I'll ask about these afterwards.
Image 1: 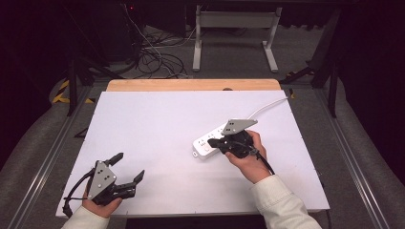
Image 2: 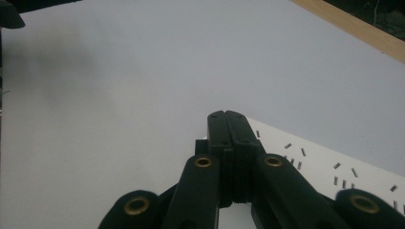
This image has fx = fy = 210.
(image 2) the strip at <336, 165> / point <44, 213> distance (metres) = 0.254
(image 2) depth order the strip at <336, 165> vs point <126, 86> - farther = point <126, 86>
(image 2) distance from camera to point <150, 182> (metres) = 0.196
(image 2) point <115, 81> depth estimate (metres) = 0.277
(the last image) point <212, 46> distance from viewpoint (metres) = 0.326
